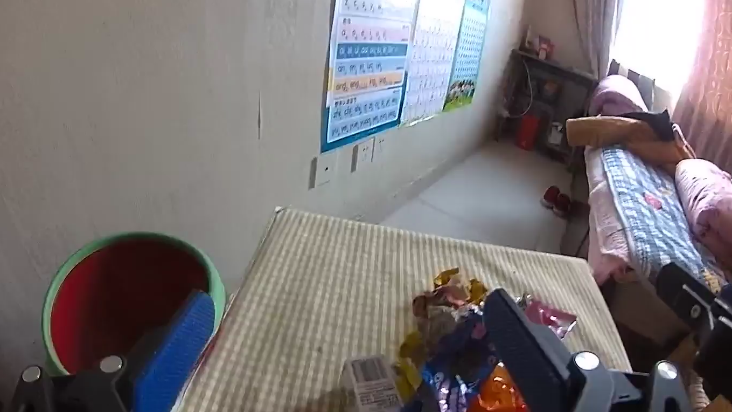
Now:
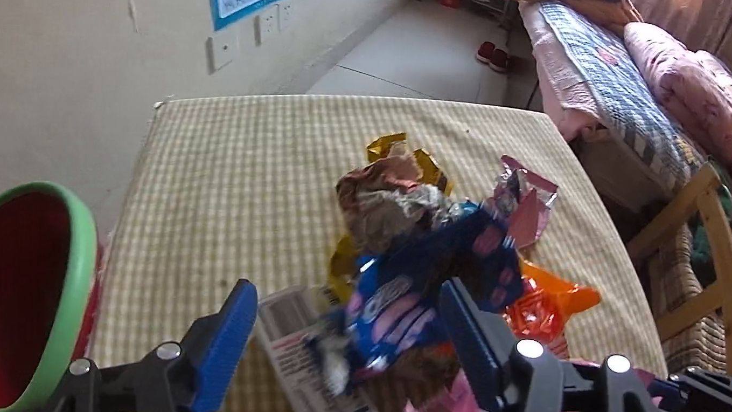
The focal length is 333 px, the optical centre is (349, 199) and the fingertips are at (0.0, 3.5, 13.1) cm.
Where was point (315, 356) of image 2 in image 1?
[385, 397]
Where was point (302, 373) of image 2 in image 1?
[373, 405]
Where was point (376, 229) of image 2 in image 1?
[436, 330]
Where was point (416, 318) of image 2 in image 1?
[460, 388]
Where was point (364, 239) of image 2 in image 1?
[427, 335]
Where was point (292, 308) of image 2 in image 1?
[374, 366]
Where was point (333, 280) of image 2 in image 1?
[399, 360]
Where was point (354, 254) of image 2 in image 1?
[419, 343]
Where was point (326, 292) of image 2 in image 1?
[393, 367]
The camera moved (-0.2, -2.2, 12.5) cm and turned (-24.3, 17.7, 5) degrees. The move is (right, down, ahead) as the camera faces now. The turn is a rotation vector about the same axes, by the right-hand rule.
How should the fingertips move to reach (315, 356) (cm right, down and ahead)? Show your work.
Same point in image 1: (385, 397)
Lens distortion: too large to triangulate
Depth ≈ 15.9 cm
Right of the camera ≈ -1.7 cm
Down from the camera ≈ 8.2 cm
Offset = (right, down, depth) - fingertips = (-1.7, 8.2, 15.9) - (0.0, 3.5, 13.1) = (-1.7, 4.7, 2.8) cm
Would closing now pinch that exact spot? no
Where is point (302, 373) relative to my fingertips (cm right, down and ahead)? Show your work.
Same point in image 1: (373, 405)
Lens distortion: too large to triangulate
Depth ≈ 15.3 cm
Right of the camera ≈ -2.4 cm
Down from the camera ≈ 9.0 cm
Offset = (right, down, depth) - fingertips = (-2.4, 9.0, 15.3) - (0.0, 3.5, 13.1) = (-2.4, 5.5, 2.2) cm
Would closing now pinch that exact spot? no
